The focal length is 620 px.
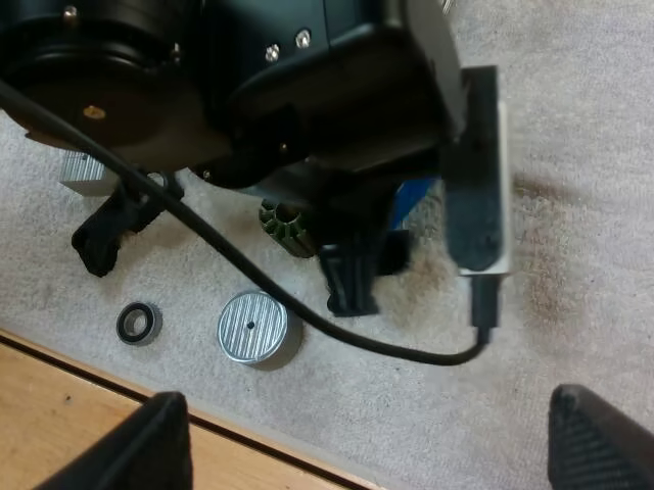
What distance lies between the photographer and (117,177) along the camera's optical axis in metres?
0.476

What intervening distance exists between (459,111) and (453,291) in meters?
0.193

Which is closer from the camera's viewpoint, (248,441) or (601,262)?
(601,262)

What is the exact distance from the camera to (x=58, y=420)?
1.467ft

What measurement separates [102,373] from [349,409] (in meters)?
0.186

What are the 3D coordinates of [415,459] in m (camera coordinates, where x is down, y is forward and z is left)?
(0.121, 0.369, -0.048)

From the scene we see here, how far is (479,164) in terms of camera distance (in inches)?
10.19

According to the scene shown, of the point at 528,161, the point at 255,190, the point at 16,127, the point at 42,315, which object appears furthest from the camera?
the point at 16,127

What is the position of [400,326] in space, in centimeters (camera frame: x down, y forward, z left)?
(4.5, 39.5, -4.2)

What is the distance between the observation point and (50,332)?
1.546 feet

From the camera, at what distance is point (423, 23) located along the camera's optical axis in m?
0.179

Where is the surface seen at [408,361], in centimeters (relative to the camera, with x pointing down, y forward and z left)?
(6.7, 38.7, -4.6)

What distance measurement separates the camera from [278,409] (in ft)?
1.320

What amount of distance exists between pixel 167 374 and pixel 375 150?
28.0cm

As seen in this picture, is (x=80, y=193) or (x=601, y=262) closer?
(x=601, y=262)

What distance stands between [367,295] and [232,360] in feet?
0.467

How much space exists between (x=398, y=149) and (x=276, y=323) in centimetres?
20.0

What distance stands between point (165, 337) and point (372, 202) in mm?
218

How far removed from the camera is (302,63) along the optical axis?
173 mm

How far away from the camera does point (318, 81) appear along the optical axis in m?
0.179

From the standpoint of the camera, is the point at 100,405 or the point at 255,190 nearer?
the point at 255,190

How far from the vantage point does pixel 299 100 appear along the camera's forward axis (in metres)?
0.187

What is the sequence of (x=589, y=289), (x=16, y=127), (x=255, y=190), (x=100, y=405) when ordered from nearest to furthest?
(x=255, y=190) → (x=589, y=289) → (x=100, y=405) → (x=16, y=127)
